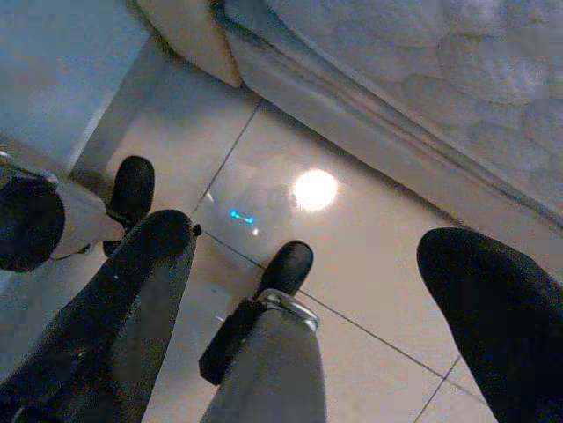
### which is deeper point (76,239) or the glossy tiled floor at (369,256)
Of the pair point (76,239) and the glossy tiled floor at (369,256), the one farther out is the glossy tiled floor at (369,256).

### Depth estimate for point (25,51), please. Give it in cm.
Along the camera's viewing axis, point (25,51) is 38.4 cm out.

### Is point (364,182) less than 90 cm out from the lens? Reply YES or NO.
YES

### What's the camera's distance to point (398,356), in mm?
The estimated depth of point (398,356) from the camera is 670 mm.

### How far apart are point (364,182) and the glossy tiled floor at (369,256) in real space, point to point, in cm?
Point (364,182) and the glossy tiled floor at (369,256) sit about 13.3 cm from each other.

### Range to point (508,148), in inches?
Point (508,148) lies at roughly 11.4 in from the camera.

